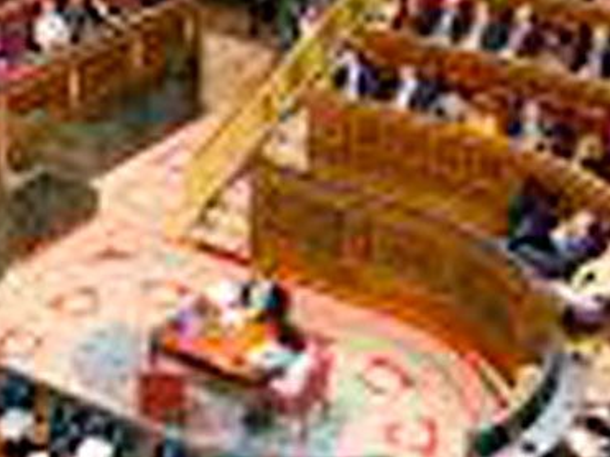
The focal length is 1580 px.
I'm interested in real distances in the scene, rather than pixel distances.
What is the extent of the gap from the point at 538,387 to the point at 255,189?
4.28 meters

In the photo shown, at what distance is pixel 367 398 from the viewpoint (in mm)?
13499

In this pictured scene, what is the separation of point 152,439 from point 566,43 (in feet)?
21.7

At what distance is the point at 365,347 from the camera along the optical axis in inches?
560

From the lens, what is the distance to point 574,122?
47.9 ft

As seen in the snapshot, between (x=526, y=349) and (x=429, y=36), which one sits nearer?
(x=526, y=349)

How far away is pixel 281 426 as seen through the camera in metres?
12.8

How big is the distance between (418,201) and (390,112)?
2.86 feet

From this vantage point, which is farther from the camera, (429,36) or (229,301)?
(429,36)

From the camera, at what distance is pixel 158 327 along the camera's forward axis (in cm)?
1334

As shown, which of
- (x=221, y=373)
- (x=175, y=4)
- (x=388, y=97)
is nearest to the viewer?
(x=221, y=373)

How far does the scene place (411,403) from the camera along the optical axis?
13.4 m

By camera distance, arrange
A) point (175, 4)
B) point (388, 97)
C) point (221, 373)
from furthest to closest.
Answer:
point (175, 4), point (388, 97), point (221, 373)

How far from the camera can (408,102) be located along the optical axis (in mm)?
14952

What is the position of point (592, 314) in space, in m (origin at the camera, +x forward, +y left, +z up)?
(12.86, -2.31, -0.69)

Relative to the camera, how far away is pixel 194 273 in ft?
49.3

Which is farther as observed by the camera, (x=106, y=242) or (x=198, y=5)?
(x=198, y=5)

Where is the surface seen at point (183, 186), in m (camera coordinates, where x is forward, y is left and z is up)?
(16.50, 1.28, 0.44)

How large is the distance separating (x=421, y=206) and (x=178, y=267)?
8.00 ft

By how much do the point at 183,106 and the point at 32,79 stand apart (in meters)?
2.54

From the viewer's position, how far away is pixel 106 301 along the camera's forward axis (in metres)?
14.5

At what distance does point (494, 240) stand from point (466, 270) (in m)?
0.42

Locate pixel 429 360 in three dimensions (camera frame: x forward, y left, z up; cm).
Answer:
(1410, -110, -116)
